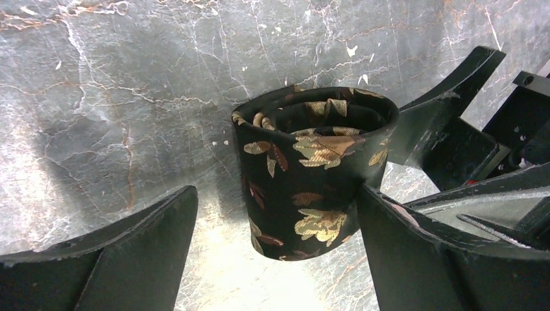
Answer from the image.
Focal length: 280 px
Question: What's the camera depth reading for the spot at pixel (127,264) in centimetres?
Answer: 8.0 cm

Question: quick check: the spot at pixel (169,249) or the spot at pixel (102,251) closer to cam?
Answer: The spot at pixel (102,251)

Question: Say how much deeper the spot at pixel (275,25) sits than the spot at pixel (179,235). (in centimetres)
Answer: 5.1 cm

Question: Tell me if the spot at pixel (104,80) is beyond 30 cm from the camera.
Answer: No

